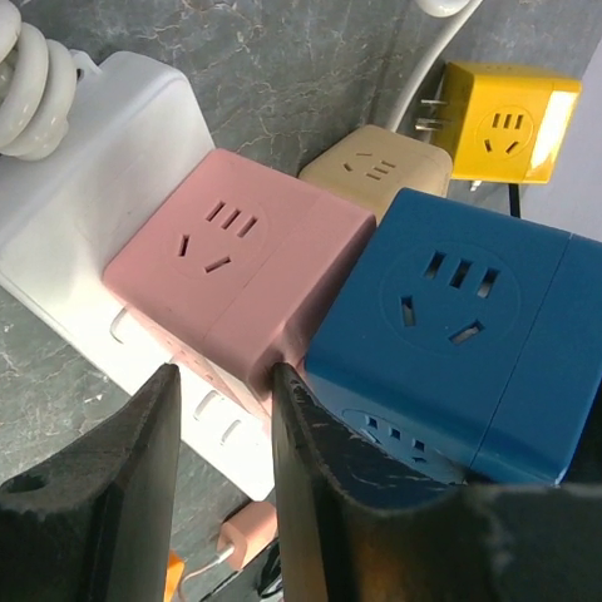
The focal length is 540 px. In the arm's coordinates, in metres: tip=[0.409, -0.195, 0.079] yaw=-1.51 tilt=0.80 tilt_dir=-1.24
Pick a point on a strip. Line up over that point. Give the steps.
Strip: pixel (64, 201)
Spot straight below the gripper: (220, 370)
Error right in the image: about -0.012 m
Error up in the image: about 0.040 m
Image right, in the arm's axes = (cos(yaw), sin(yaw)) = (cos(-1.51), sin(-1.51)) = (0.061, -0.998)
Image up, in the arm's axes = (-sin(yaw), cos(yaw)) = (0.998, 0.061)
Move = error right * image right + error up * image up = -0.012 * (0.061, -0.998) + 0.040 * (0.998, 0.061) = (0.039, 0.014) m
New position = tip + move = (0.409, -0.195) + (0.039, 0.014) = (0.448, -0.181) m
Length of the move = sqrt(0.039^2 + 0.014^2) = 0.041 m
Lined up already (within 0.02 m)? 0.041 >= 0.02, so no
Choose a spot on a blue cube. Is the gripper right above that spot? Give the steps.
Blue cube: pixel (472, 326)
Spot straight below the gripper: (220, 370)
Error right in the image: about 0.037 m
Error up in the image: about 0.024 m
Image right, in the arm's axes = (cos(yaw), sin(yaw)) = (cos(-1.51), sin(-1.51)) = (0.061, -0.998)
Image up, in the arm's axes = (-sin(yaw), cos(yaw)) = (0.998, 0.061)
Move = error right * image right + error up * image up = 0.037 * (0.061, -0.998) + 0.024 * (0.998, 0.061) = (0.026, -0.035) m
New position = tip + move = (0.409, -0.195) + (0.026, -0.035) = (0.435, -0.230) m
Length of the move = sqrt(0.026^2 + (-0.035)^2) = 0.044 m
Lined up (within 0.02 m)? 0.044 >= 0.02, so no
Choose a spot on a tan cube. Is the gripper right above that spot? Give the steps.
Tan cube: pixel (371, 169)
Spot straight below the gripper: (220, 370)
Error right in the image: about 0.148 m
Error up in the image: about -0.006 m, after correcting for the viewing angle (in raw pixels, the point is above the landing spot)
Image right, in the arm's axes = (cos(yaw), sin(yaw)) = (cos(-1.51), sin(-1.51)) = (0.061, -0.998)
Image up, in the arm's axes = (-sin(yaw), cos(yaw)) = (0.998, 0.061)
Move = error right * image right + error up * image up = 0.148 * (0.061, -0.998) + (-0.006) * (0.998, 0.061) = (0.003, -0.148) m
New position = tip + move = (0.409, -0.195) + (0.003, -0.148) = (0.412, -0.343) m
Length of the move = sqrt(0.003^2 + (-0.148)^2) = 0.148 m
Lined up (within 0.02 m)? 0.148 >= 0.02, so no
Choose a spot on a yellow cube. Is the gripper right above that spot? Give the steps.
Yellow cube: pixel (509, 122)
Spot straight below the gripper: (220, 370)
Error right in the image: about 0.251 m
Error up in the image: about -0.004 m
Image right, in the arm's axes = (cos(yaw), sin(yaw)) = (cos(-1.51), sin(-1.51)) = (0.061, -0.998)
Image up, in the arm's axes = (-sin(yaw), cos(yaw)) = (0.998, 0.061)
Move = error right * image right + error up * image up = 0.251 * (0.061, -0.998) + (-0.004) * (0.998, 0.061) = (0.011, -0.251) m
New position = tip + move = (0.409, -0.195) + (0.011, -0.251) = (0.420, -0.446) m
Length of the move = sqrt(0.011^2 + (-0.251)^2) = 0.251 m
Lined up (within 0.02 m)? 0.251 >= 0.02, so no
